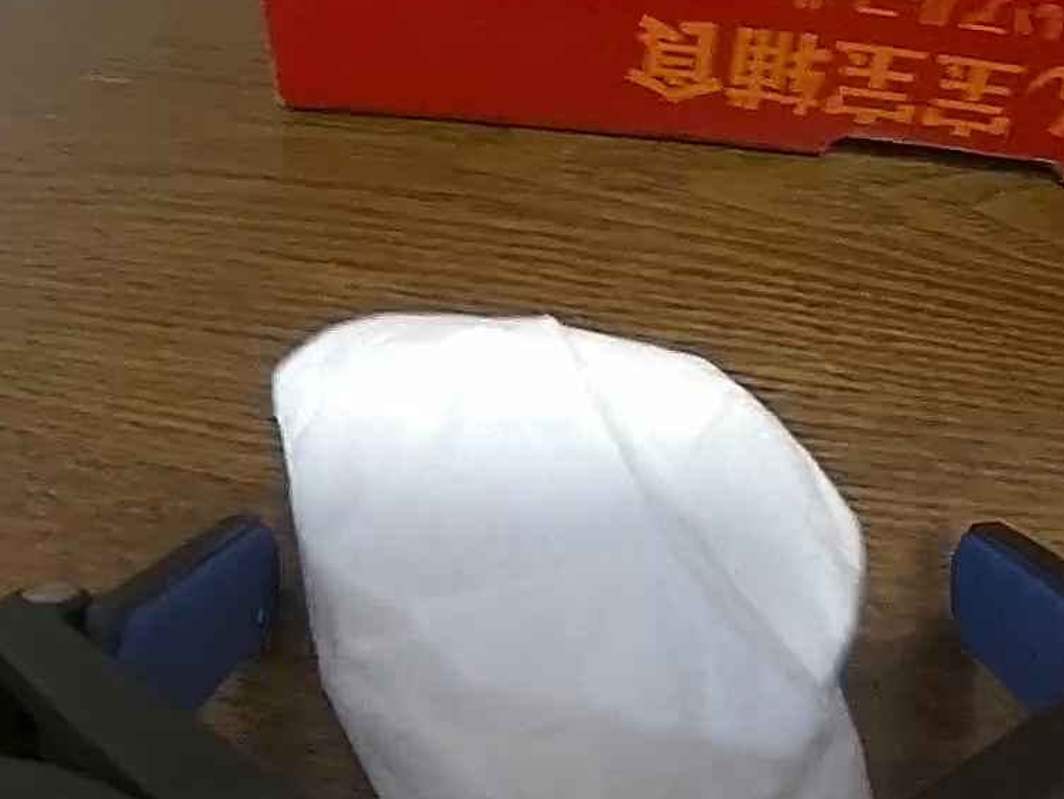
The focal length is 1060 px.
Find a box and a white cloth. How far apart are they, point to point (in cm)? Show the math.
Box: at (806, 3), depth ~ 21.0 cm
White cloth: at (578, 564), depth ~ 14.4 cm
Offset in the image plane ~ 10.6 cm
Depth offset = 21.0 - 14.4 = 6.6 cm
Distance = sqrt(offset in the image plane**2 + depth offset**2) = sqrt(10.6**2 + 6.6**2) = 12.5 cm
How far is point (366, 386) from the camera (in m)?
0.165
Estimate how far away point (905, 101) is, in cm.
22.4
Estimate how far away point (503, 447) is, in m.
0.157
